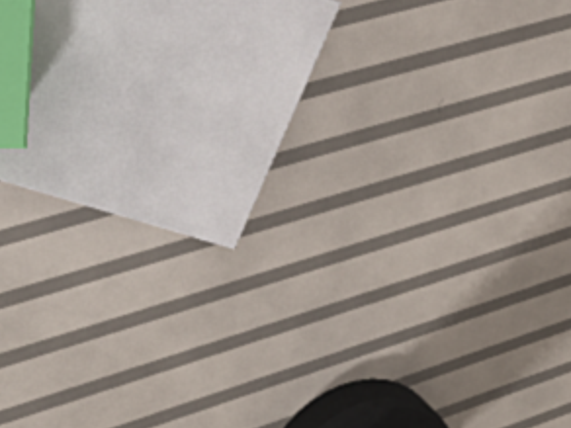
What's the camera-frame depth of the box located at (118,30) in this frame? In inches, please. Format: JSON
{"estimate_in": 11.8}
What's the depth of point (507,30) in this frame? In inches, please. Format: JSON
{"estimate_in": 15.9}
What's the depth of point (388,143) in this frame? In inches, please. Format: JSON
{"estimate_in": 15.7}
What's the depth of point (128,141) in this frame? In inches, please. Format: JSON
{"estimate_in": 12.4}
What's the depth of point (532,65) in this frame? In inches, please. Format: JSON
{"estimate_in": 16.3}
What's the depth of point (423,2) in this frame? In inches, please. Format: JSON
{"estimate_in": 15.1}
